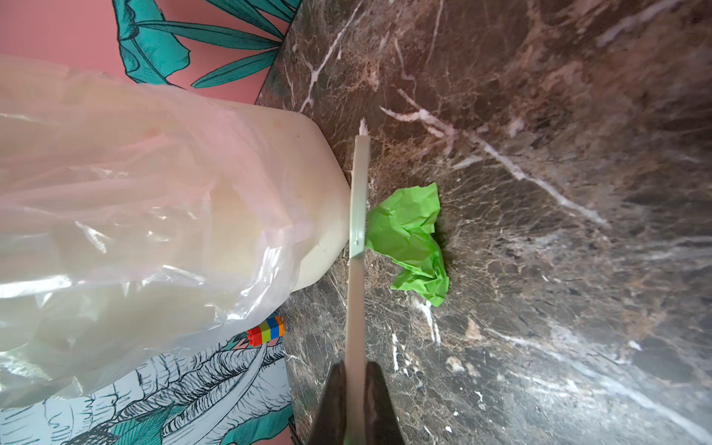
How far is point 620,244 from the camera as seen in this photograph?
4.35 inches

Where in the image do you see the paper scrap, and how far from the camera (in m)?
(412, 234), 0.187 m

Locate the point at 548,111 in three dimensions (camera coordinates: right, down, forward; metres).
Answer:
(0.098, -0.056, 0.125)

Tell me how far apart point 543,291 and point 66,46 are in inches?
24.62

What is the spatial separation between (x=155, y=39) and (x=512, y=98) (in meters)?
0.484

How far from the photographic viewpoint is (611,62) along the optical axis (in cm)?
10.5

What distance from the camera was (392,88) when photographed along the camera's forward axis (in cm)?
20.5

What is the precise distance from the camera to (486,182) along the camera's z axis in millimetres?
154

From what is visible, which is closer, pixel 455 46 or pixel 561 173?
pixel 561 173

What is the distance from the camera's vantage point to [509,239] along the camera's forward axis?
0.486 feet

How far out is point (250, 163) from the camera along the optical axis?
174 millimetres

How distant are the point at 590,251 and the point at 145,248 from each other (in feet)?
0.743

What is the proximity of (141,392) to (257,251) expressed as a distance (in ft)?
1.880

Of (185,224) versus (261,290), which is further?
(261,290)

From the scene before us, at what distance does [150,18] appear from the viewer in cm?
33.6

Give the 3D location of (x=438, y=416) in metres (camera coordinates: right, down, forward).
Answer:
(0.074, 0.150, 0.216)

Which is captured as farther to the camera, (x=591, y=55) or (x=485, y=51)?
(x=485, y=51)

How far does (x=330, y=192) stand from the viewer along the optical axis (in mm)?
253
